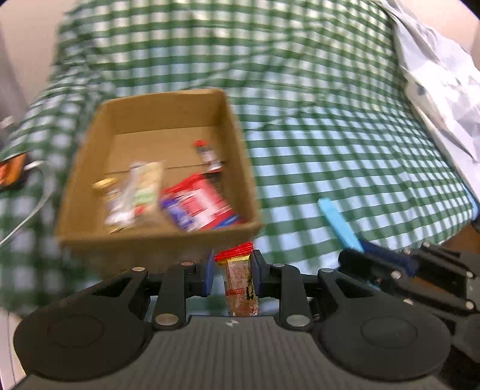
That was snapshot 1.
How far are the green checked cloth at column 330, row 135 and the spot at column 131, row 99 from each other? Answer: around 20.6 inches
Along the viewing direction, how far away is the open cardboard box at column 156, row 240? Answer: around 9.8 inches
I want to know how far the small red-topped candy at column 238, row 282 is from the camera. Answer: around 5.4 inches
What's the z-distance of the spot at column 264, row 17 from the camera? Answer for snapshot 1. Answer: around 19.6 inches
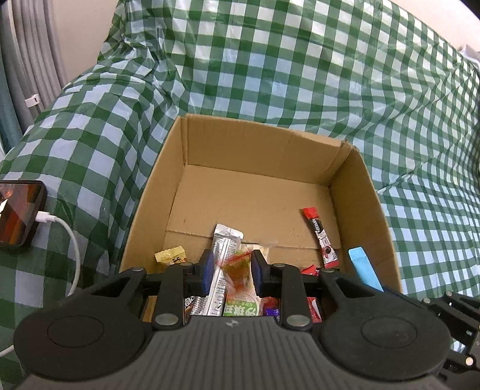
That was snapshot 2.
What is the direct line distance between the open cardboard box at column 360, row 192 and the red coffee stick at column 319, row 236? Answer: around 3.5 inches
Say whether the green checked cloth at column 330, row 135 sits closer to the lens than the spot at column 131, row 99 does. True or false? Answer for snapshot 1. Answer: false
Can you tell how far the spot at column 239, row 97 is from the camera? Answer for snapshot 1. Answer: around 22.9 inches
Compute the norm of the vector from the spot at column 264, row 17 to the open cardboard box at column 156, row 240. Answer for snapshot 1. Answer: around 26.3 inches
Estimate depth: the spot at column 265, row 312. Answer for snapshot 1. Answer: around 12.3 inches
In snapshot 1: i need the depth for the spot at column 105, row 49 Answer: around 17.8 inches
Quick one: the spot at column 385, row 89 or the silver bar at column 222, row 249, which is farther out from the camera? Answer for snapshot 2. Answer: the spot at column 385, row 89
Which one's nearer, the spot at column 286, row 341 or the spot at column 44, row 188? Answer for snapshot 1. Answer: the spot at column 286, row 341
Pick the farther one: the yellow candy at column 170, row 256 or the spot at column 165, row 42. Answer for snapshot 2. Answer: the spot at column 165, row 42
